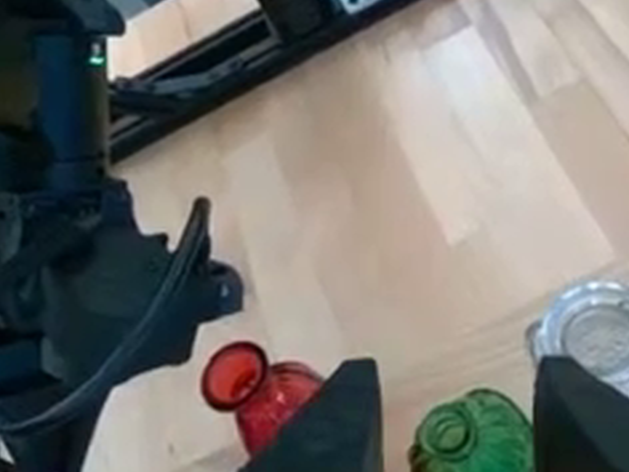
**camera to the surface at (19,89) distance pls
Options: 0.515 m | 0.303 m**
0.303 m

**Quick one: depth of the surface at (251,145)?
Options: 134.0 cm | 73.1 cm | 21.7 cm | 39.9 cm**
73.1 cm

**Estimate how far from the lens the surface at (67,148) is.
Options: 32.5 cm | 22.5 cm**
32.5 cm

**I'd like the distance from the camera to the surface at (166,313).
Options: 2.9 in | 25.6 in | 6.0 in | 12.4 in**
12.4 in

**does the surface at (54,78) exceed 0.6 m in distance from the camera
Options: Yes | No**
No

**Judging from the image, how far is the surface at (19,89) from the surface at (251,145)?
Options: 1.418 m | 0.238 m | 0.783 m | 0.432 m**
0.432 m

